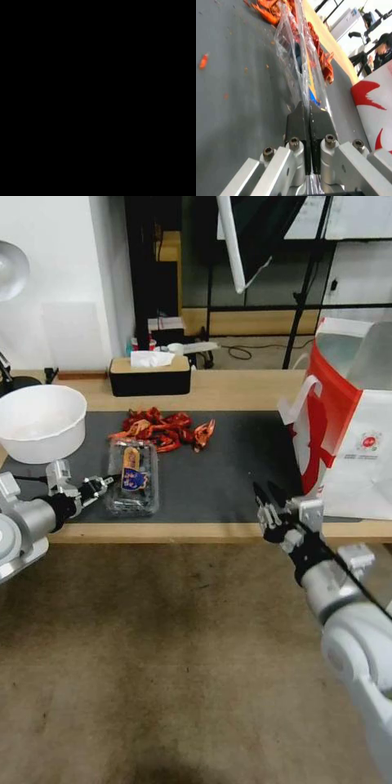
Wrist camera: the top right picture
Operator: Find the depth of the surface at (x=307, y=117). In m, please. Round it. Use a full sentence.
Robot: The surface at (x=307, y=117) has a depth from the camera of 0.12 m.
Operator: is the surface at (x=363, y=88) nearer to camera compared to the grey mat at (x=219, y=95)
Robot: no
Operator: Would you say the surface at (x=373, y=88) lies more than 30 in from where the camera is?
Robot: no
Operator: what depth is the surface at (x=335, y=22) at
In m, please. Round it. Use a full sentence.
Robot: The camera sees the surface at (x=335, y=22) at a depth of 3.11 m.
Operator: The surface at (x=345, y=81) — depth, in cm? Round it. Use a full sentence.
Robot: Relative to the camera, the surface at (x=345, y=81) sits at a depth of 55 cm.
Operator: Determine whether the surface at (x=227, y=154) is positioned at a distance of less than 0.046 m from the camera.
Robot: no
